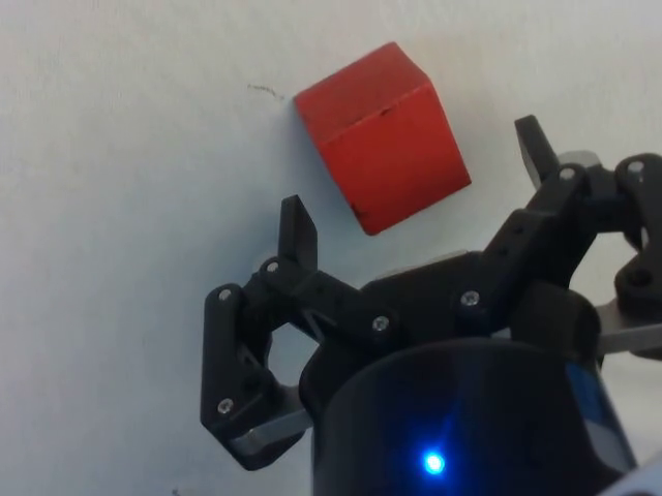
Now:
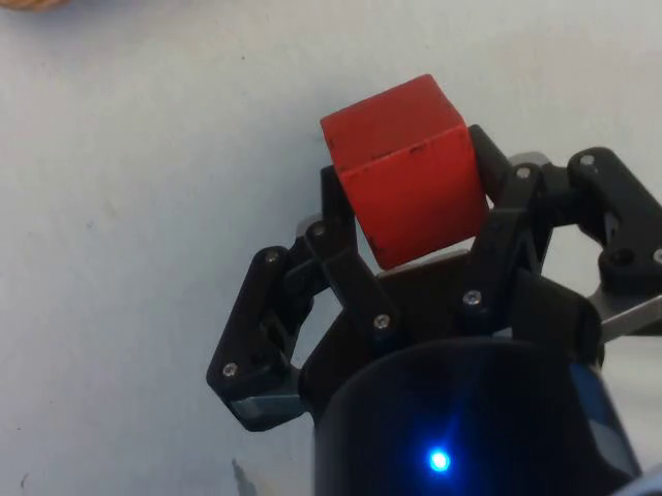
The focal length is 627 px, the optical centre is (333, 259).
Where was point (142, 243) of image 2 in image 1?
[24, 243]
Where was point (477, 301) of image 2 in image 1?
moved
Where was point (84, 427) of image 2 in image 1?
out of view
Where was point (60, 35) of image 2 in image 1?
out of view
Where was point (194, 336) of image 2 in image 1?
[112, 354]
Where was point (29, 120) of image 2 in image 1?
out of view
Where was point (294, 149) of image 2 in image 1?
[228, 107]
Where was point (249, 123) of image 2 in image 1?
[162, 72]
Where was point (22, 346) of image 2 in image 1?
out of view
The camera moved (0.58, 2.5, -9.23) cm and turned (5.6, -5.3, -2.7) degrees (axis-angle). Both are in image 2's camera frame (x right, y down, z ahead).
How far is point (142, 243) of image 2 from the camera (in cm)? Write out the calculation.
Same point in image 1: (24, 243)
Lens distortion: small
Without the rotation = (24, 243) rotated by (-5.6, 5.3, 2.7) degrees = (92, 291)
Disparity in x = 92 - 142 = -50 px
Pixels from centre = 92 - 333 = -241 px
Depth = (focal length × move right - pixels from centre × move ahead) / disparity = (627 × 0.58 - (-241) × (-9.23)) / (-50) = (363.66 - 2224.43) / (-50) = -1860.77 / (-50) = 37.2 cm
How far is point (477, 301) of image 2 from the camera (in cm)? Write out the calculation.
Same point in image 1: it moved, so can't triangulate
Estimated depth ≈ 13.4 cm
